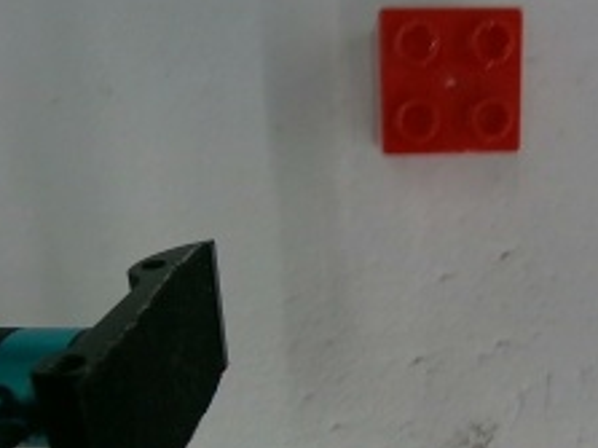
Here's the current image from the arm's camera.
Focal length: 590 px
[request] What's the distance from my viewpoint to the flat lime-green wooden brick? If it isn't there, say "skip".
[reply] skip
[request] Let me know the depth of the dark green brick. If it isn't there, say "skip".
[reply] skip
[request] Find the brick. Give the pixel, then the depth in centimetres. If it isn't there, say "skip".
[reply] (x=449, y=79), 12.9 cm
